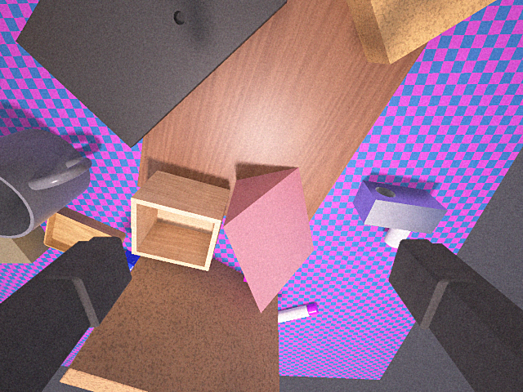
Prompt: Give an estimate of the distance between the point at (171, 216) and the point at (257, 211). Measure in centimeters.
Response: ~13.1 cm.

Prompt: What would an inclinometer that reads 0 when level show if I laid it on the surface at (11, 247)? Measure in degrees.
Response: ~1 degree.

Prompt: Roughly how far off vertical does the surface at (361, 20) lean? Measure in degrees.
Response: ~0 degrees.

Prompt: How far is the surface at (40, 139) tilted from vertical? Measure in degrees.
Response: ~0 degrees.

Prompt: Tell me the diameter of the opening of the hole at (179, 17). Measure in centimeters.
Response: ~0.9 cm.

